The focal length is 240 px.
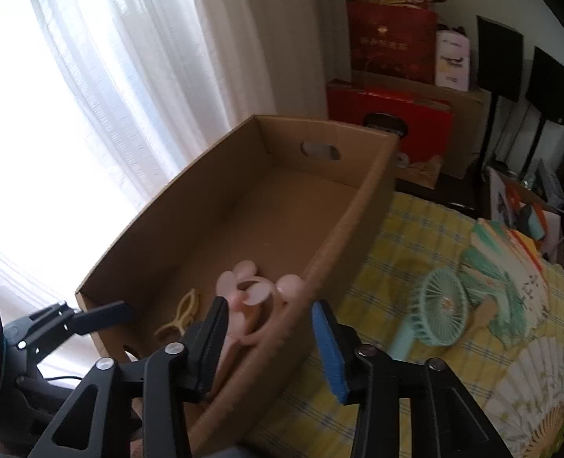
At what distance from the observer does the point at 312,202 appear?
368 millimetres

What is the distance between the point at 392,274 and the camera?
0.888ft

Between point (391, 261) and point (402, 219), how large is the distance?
0.074 meters

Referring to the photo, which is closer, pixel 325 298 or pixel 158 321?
pixel 325 298

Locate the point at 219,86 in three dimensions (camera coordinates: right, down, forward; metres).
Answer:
(-0.091, -0.213, 0.307)

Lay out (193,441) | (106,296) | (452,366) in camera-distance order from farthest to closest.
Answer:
(106,296), (452,366), (193,441)

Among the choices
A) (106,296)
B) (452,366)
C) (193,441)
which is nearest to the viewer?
(193,441)

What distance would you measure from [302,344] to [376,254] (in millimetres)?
160

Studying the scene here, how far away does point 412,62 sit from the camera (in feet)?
1.402

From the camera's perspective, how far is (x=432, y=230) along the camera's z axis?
295 mm

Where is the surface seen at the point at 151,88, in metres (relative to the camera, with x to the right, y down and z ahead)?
(-0.184, -0.206, 0.267)

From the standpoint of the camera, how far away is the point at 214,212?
1.203 feet

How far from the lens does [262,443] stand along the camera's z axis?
0.173 m

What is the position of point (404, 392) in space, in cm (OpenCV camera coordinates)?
(4.3, 5.5, 6.0)

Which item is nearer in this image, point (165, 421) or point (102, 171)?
point (165, 421)

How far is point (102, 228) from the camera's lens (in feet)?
1.126

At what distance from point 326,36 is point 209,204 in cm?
49.7

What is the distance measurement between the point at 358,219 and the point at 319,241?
12.8cm

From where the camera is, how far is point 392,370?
0.064 m

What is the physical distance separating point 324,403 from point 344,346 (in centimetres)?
17.4

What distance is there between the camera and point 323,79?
1.353ft

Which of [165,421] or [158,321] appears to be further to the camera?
[158,321]

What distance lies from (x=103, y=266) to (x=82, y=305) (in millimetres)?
58
